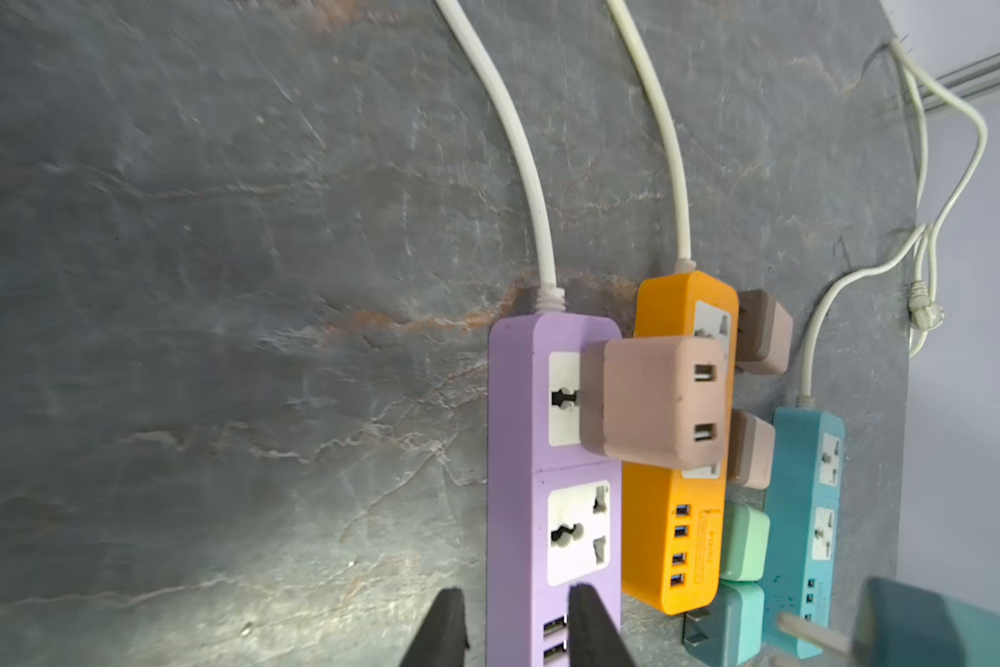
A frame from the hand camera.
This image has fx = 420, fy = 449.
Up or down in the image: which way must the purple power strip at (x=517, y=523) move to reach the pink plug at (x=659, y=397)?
Up
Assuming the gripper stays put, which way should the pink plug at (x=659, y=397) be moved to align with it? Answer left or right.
Left
